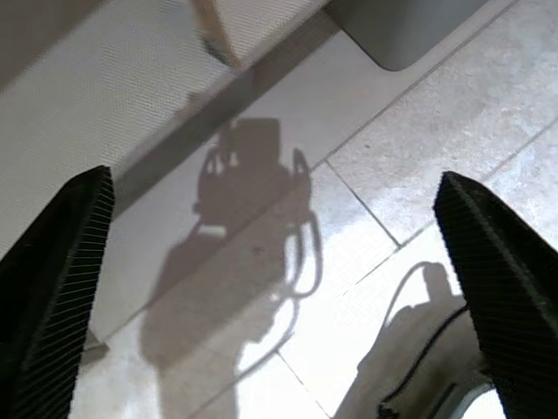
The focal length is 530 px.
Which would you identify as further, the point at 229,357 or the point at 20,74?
the point at 229,357

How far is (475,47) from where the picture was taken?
0.655m

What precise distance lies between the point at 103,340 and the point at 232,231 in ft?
0.644

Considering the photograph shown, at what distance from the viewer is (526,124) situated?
2.116 ft

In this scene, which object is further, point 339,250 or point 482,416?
point 339,250

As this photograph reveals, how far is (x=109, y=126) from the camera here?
8.94 inches

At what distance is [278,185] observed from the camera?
0.611 meters

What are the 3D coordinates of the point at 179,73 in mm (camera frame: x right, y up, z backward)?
(-44, 60, -229)

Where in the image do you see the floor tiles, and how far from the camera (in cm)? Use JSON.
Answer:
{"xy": [523, 153], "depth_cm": 64.2}

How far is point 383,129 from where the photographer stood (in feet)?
2.121

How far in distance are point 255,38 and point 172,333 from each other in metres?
0.459

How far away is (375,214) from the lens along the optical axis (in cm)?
63.6

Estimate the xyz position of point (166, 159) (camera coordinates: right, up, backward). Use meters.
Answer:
(-0.120, 0.052, -0.549)

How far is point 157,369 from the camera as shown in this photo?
0.612 metres

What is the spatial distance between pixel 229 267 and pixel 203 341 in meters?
0.092

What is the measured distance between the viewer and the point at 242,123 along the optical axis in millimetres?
610

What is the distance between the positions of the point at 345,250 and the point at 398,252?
0.062m

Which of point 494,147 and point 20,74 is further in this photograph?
point 494,147
